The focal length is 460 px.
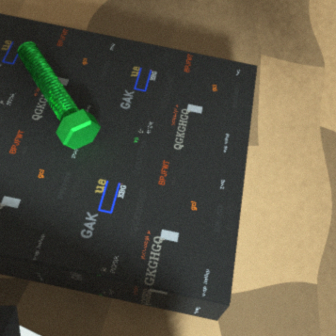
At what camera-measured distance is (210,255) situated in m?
0.18

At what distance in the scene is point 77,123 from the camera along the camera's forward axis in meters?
0.19

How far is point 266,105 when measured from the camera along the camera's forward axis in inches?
10.27

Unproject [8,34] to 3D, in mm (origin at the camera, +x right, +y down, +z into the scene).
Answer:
(-81, -68, 234)

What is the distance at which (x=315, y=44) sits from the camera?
28.9 cm

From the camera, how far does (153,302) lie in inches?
7.61

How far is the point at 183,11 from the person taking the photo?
0.29 meters

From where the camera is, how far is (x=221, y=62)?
0.24m

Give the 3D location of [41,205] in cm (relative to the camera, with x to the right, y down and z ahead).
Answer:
(-5.2, 1.5, 18.9)

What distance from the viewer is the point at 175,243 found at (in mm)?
186

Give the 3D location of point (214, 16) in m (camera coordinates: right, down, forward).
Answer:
(0.029, -0.097, 0.293)

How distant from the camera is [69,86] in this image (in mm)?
221
